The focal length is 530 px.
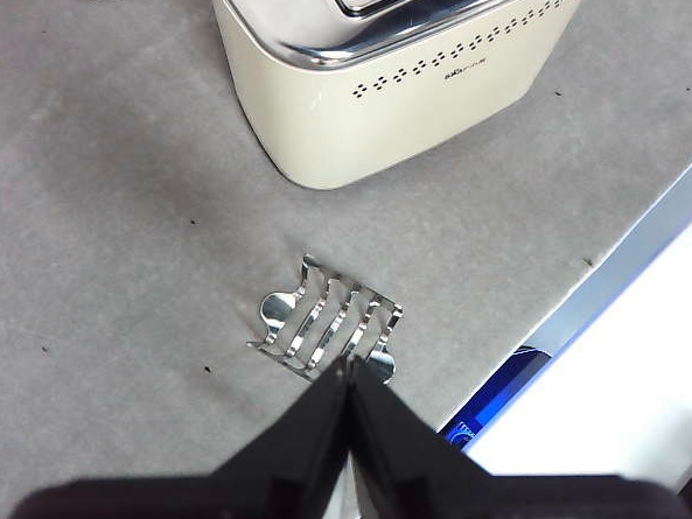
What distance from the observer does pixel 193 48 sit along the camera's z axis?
494 millimetres

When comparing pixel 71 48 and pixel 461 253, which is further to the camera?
pixel 71 48

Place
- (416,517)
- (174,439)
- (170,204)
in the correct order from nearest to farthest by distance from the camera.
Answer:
(416,517)
(174,439)
(170,204)

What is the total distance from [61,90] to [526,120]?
417mm

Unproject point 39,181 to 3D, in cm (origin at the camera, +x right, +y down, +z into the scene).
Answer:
(-25.6, -6.5, 44.8)

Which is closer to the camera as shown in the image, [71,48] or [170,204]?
[170,204]

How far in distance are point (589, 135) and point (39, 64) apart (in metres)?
0.500

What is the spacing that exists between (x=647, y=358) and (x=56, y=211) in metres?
0.493

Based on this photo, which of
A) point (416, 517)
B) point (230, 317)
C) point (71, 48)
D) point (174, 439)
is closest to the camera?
point (416, 517)

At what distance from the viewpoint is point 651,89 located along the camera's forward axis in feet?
1.634

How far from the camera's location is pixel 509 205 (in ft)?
1.497

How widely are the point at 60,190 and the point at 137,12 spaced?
18.9 centimetres

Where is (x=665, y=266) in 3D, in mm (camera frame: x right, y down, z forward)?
(270, 6, 448)

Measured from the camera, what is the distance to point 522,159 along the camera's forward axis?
0.471 meters

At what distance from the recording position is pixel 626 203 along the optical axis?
1.513 feet

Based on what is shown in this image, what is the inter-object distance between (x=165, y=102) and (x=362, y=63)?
0.252m

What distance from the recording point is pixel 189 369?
40.4 centimetres

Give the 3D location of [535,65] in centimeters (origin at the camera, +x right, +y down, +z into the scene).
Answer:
(14.8, -15.2, 42.0)

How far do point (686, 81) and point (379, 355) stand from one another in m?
0.393

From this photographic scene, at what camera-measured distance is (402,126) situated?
0.379 m

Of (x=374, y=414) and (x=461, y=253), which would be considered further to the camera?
(x=461, y=253)

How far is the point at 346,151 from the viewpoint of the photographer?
37.7 cm

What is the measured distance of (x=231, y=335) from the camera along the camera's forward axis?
414mm
